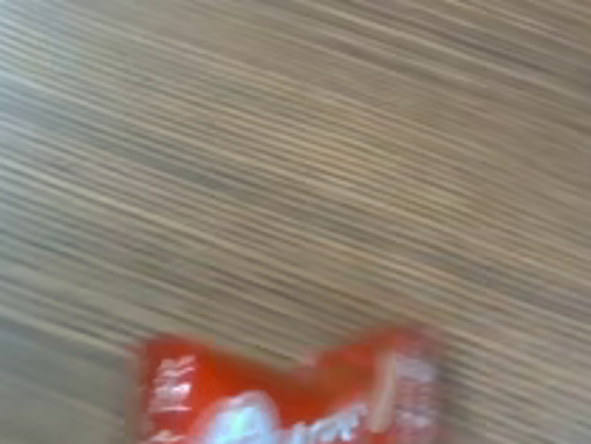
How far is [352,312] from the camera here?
0.824 ft

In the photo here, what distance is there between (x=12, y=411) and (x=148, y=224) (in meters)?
0.062

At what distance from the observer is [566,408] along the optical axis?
25.4 cm

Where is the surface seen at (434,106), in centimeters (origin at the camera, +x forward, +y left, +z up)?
(25.7, -3.7, 3.2)

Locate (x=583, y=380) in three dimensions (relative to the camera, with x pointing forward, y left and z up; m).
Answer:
(0.255, -0.077, -0.043)

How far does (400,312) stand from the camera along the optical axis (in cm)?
25.2

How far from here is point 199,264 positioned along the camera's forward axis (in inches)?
9.79

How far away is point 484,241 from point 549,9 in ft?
0.220

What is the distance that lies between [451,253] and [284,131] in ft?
0.184

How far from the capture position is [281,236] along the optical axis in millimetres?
251

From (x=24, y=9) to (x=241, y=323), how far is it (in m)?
0.106

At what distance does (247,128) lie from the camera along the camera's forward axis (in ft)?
0.828

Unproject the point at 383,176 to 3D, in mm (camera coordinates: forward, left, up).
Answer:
(254, -23, 12)

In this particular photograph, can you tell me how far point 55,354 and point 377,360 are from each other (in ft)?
0.286

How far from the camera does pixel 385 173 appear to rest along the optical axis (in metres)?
0.255

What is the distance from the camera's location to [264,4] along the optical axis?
255 mm

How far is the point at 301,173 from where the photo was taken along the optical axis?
253 millimetres

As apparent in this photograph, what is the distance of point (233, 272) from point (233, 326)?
15 millimetres
